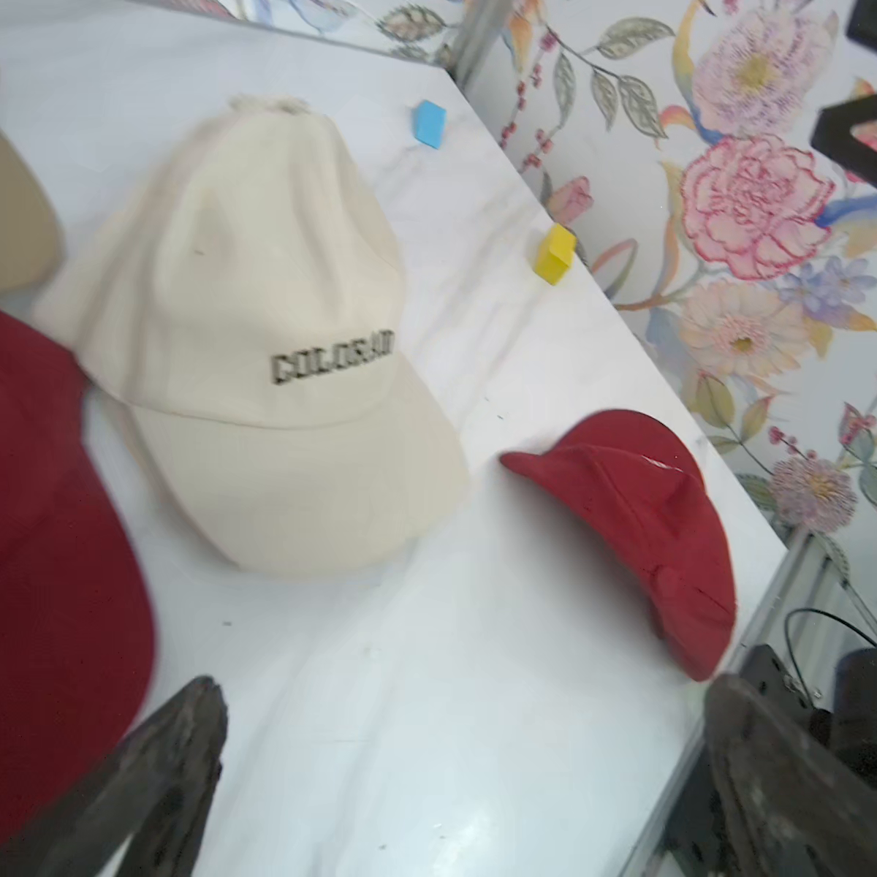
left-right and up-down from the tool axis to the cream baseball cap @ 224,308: 11 centimetres left / 3 centimetres up
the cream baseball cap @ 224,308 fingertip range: 20 centimetres
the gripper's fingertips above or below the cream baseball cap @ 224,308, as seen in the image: below
